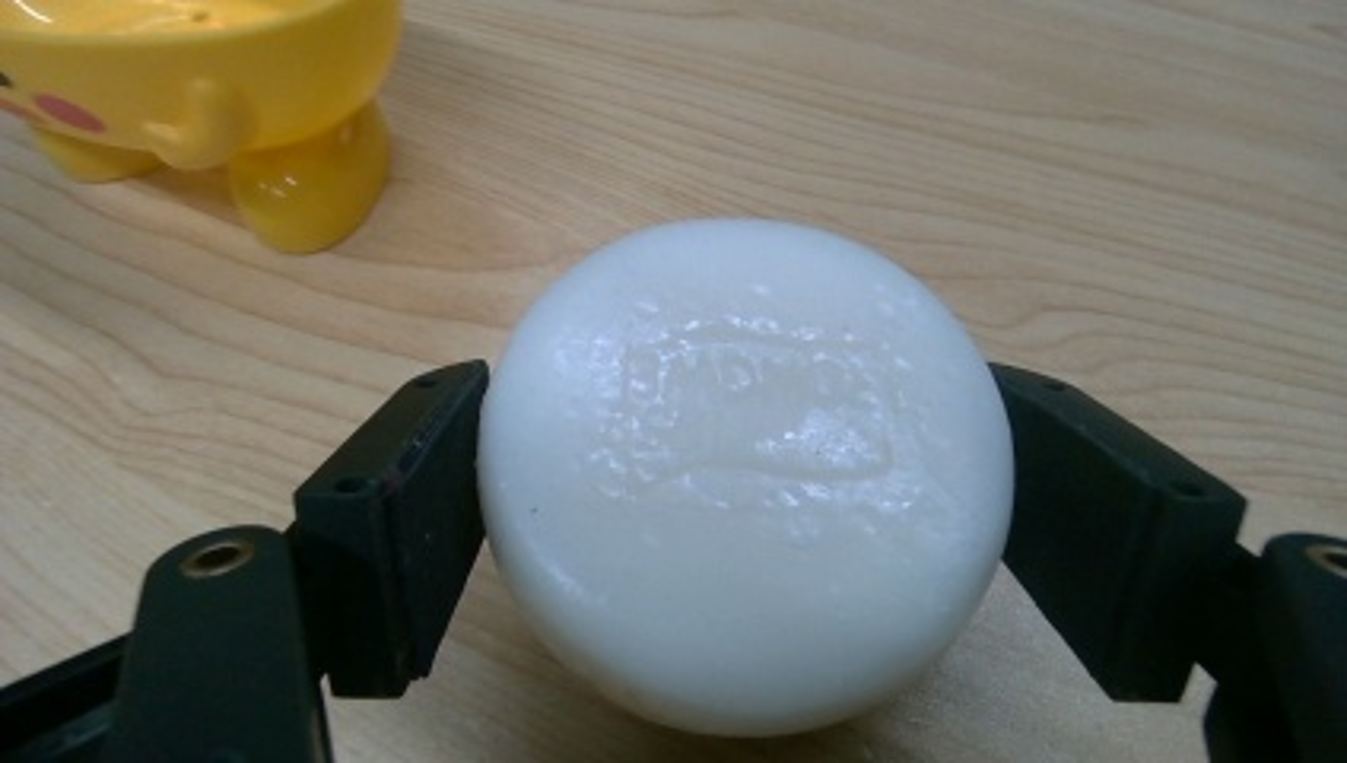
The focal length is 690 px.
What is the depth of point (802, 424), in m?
0.077
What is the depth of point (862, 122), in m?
0.178
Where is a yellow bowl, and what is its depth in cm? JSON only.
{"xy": [185, 84], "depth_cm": 11.3}
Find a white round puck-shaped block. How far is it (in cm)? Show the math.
Location: (744, 468)
Opposite edges: (481, 476), (1011, 476)
Size in the image = 1011 - 481 = 530 px
Real size ~ 6.1 cm
Distance = focal length * real size / size in the image = 690 * 6.1 / 530 = 7.9 cm
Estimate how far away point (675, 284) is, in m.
0.085
